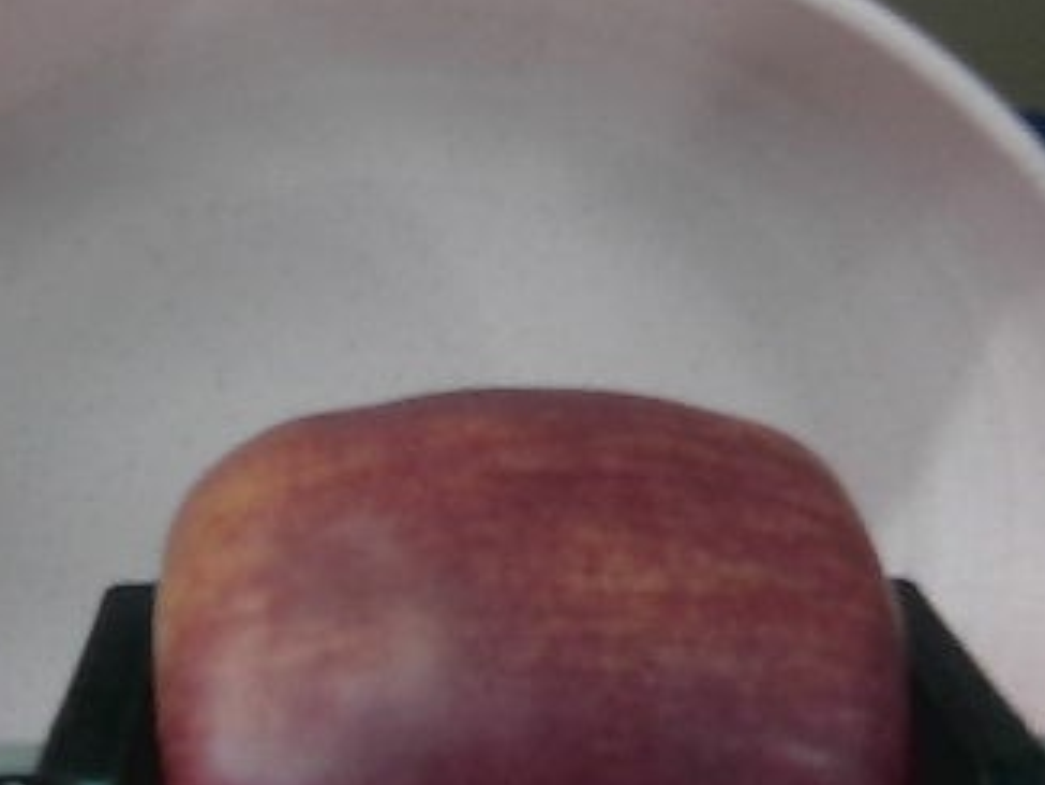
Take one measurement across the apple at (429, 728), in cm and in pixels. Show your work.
Actual span: about 6.0 cm
Edges: (159, 728), (905, 728)
Span in the image = 905 - 159 = 746 px
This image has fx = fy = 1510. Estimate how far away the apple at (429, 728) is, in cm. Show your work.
Depth = focal length * actual span / span in the image = 1510 * 6.0 / 746 = 12.1 cm
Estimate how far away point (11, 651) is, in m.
0.204
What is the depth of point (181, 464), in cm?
19.4
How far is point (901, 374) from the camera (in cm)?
18.6
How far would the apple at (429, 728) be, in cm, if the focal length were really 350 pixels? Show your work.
Depth = focal length * actual span / span in the image = 350 * 6.0 / 746 = 2.8 cm
